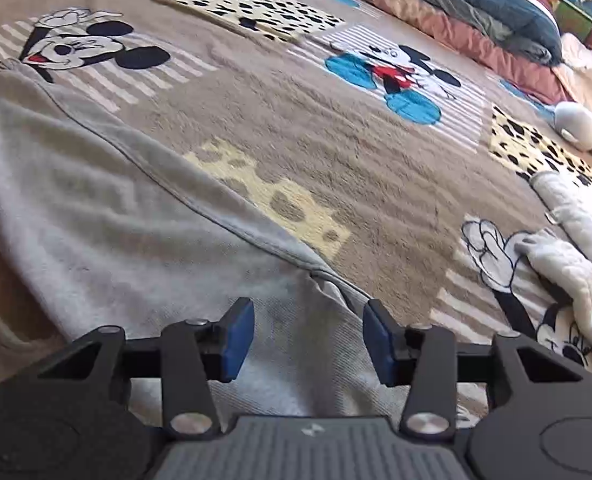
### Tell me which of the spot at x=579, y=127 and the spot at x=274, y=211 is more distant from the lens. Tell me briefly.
Looks like the spot at x=579, y=127.

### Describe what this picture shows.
A black gripper with blue fingertips is held over a plain grey cloth lying on a brown blanket patterned with Mickey Mouse figures, with white fluffy items at the right side and more bedding in the background.

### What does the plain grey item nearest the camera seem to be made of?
It seems to be made of soft fabric.

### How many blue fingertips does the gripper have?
Two blue fingertips

